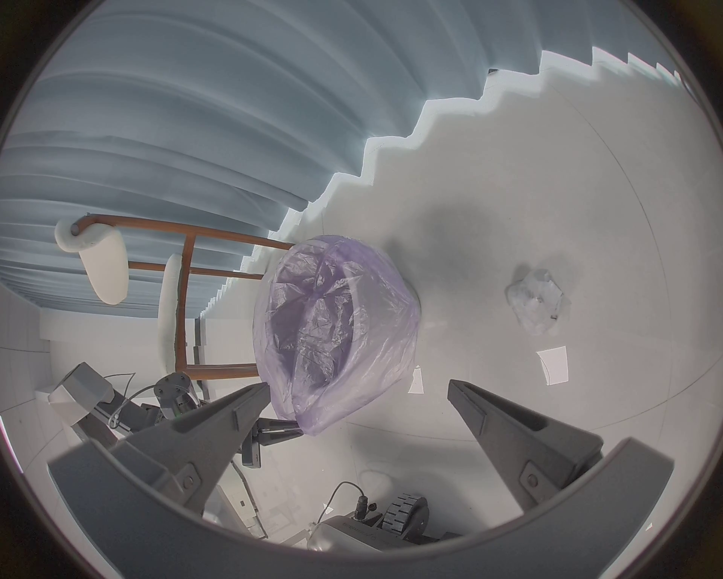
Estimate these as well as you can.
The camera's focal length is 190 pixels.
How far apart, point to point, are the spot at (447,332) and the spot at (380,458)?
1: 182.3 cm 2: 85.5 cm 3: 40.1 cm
3
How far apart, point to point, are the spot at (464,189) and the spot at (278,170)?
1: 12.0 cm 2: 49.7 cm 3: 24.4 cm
2
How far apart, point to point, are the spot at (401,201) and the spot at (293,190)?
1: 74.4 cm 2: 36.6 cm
2
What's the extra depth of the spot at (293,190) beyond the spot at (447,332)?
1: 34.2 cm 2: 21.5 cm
2
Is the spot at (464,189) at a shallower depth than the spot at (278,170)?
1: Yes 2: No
1
